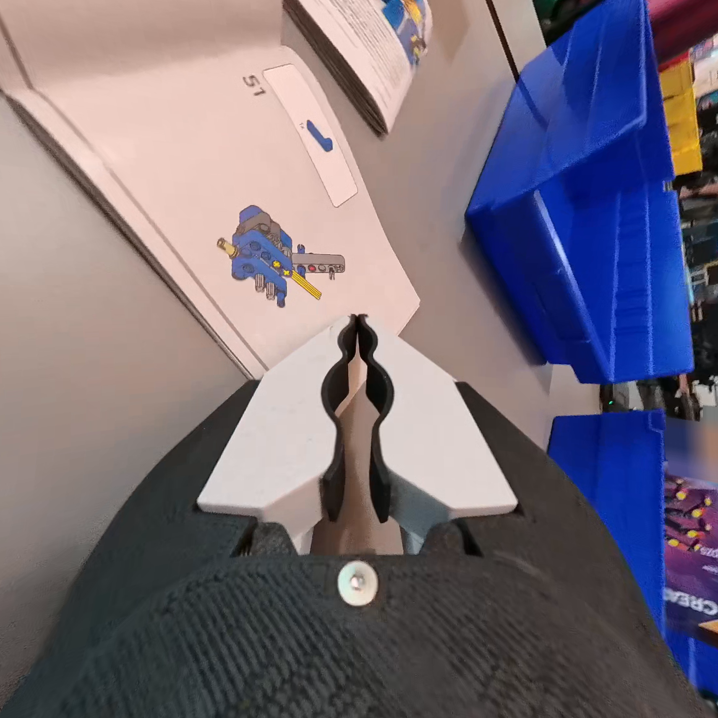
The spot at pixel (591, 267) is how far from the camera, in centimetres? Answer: 37.6 centimetres
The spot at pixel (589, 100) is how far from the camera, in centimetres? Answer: 20.7 centimetres
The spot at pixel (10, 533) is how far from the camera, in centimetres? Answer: 7.9 centimetres
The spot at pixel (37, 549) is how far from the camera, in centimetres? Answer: 8.2 centimetres
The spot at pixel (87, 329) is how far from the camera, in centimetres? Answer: 9.0 centimetres
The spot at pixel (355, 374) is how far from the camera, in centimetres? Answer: 15.6 centimetres
